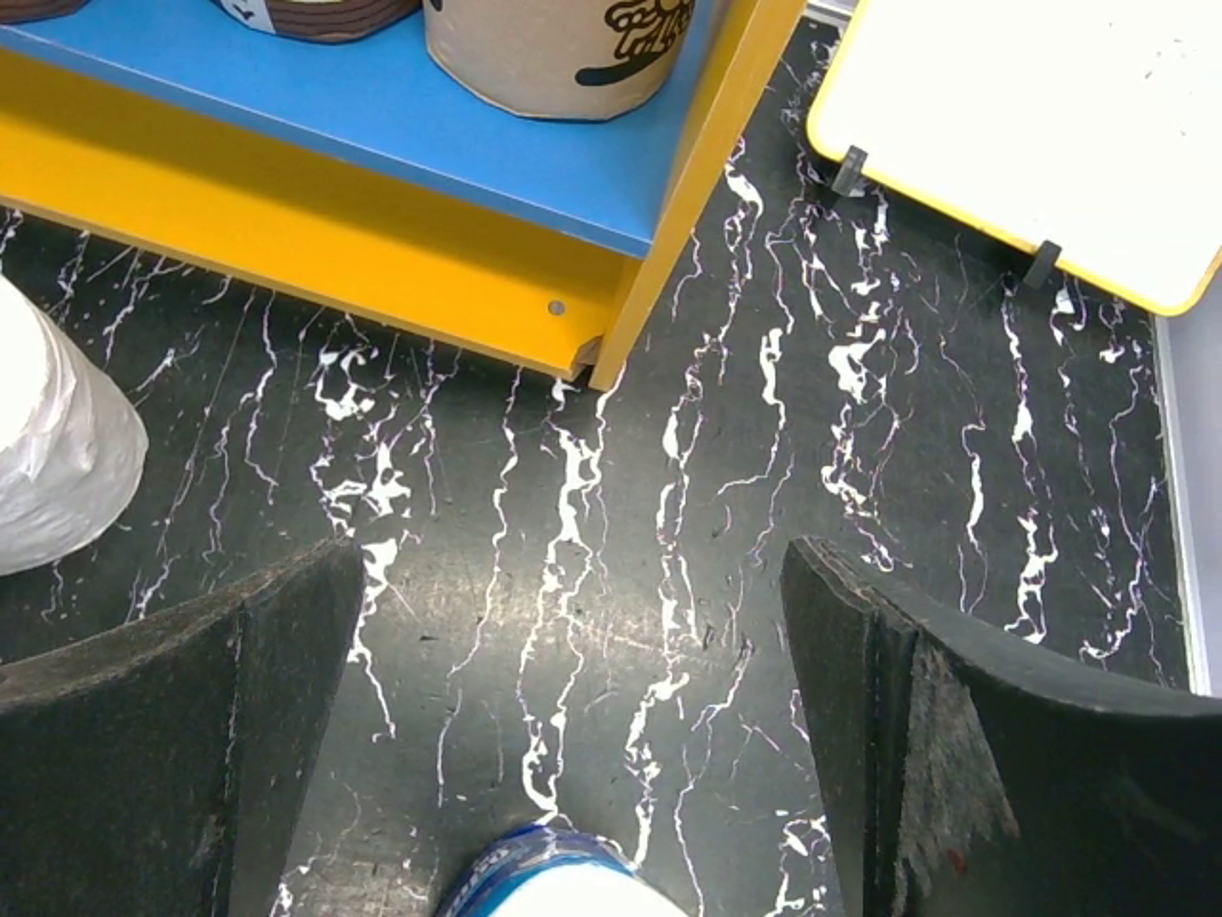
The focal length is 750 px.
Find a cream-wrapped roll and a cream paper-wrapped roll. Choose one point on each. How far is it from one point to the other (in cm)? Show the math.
Cream-wrapped roll: pixel (73, 444), depth ≈ 29.8 cm
Cream paper-wrapped roll: pixel (545, 58), depth ≈ 27.1 cm
Difference across the image ≈ 23.7 cm
Depth difference = 29.8 - 27.1 = 2.7 cm
Distance = sqrt(difference across the image^2 + depth difference^2) = sqrt(23.7^2 + 2.7^2) = 23.9 cm
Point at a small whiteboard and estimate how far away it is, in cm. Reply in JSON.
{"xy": [1058, 123], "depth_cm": 48.2}
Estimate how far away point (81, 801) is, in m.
0.07
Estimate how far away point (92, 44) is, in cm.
27.5
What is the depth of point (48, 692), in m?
0.07
